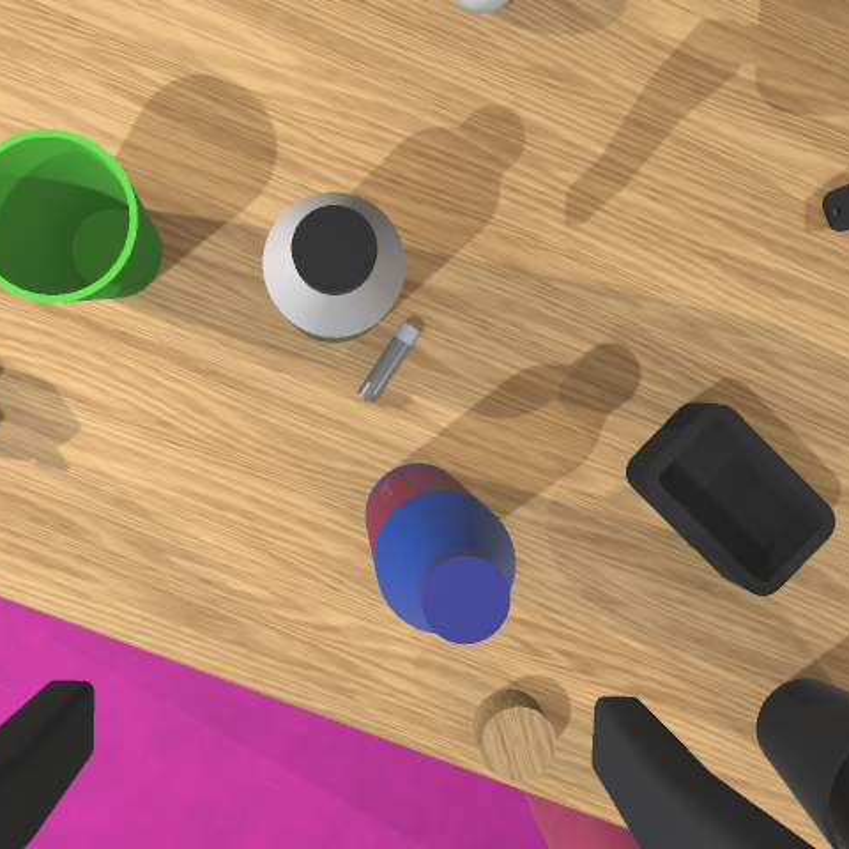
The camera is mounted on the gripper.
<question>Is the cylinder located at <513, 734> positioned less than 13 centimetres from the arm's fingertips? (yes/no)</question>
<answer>no</answer>
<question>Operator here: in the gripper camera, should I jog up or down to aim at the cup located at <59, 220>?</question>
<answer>Up, toward the cup located at <59, 220>.</answer>
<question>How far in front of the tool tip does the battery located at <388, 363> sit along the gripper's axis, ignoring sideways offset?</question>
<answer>That'd be 29.0 centimetres.</answer>
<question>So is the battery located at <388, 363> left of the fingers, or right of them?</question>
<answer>Right.</answer>
